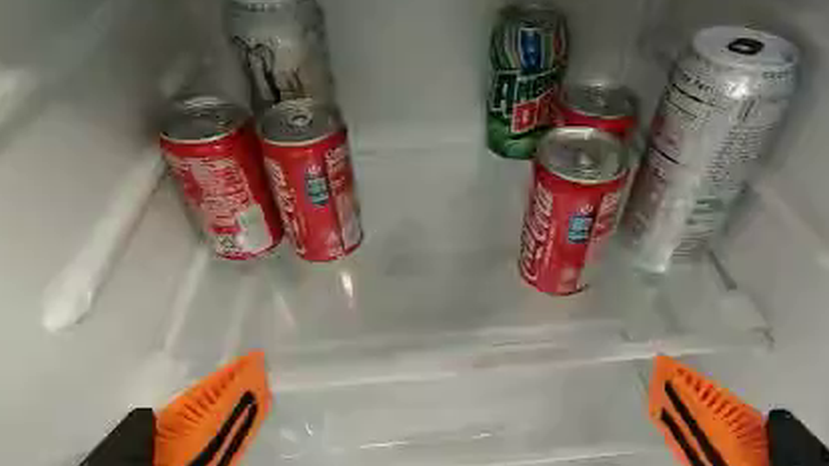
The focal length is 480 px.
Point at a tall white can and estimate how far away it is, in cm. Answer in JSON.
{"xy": [709, 147], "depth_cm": 27.3}
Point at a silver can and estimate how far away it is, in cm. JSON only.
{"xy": [281, 45], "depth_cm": 31.2}
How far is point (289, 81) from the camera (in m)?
0.327
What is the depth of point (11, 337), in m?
0.195
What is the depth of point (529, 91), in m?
0.397
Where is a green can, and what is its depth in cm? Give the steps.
Position in the image: (523, 87)
Opposite edges: (518, 159), (532, 4)
Size in pixels = sqrt((532 - 518)^2 + (159 - 4)^2) = 156 px
Actual size: about 12.6 cm
Distance from the camera = focal length * actual size / size in pixels = 480 * 12.6 / 156 = 38.8 cm
